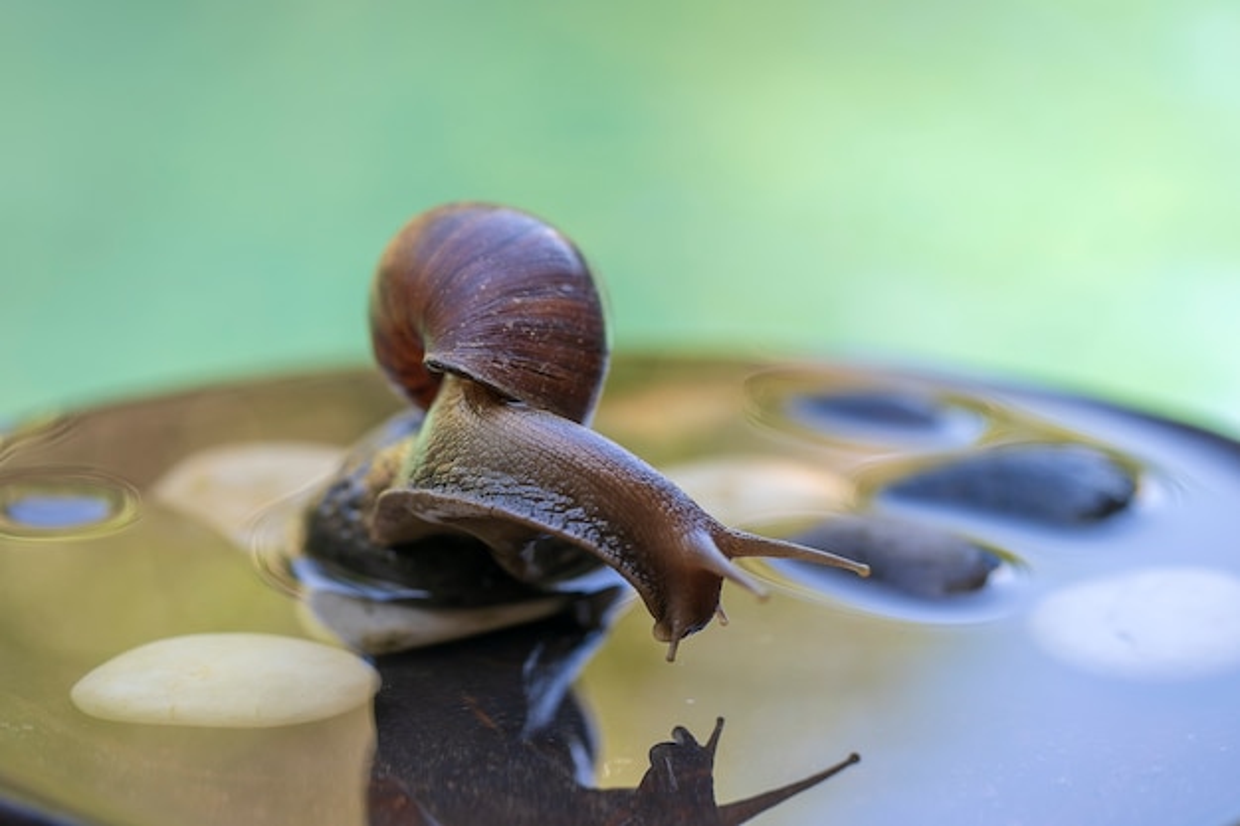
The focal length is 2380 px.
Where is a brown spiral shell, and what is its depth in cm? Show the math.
Position in the image: (490, 309)
Endpoints: (379, 266), (607, 357)
Span in the image = √((607 − 379)² + (357 − 266)²) = 245 px
Real span ≈ 3.1 cm
Depth = focal length × real span / span in the image = 2380 × 3.1 / 245 = 30.1 cm
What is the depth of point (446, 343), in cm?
29.5
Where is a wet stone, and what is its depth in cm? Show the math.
Position in the image: (1027, 484)
Endpoints: (888, 486), (1136, 484)
Span in the image = √((1136 − 888)² + (486 − 484)²) = 248 px
Real span ≈ 3.6 cm
Depth = focal length × real span / span in the image = 2380 × 3.6 / 248 = 34.5 cm
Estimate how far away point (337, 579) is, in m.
0.314
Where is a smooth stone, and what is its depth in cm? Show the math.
Position in the image: (226, 682)
Endpoints: (72, 690), (377, 678)
Span in the image = √((377 − 72)² + (690 − 678)²) = 305 px
Real span ≈ 3.6 cm
Depth = focal length × real span / span in the image = 2380 × 3.6 / 305 = 28.1 cm
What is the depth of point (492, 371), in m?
0.291
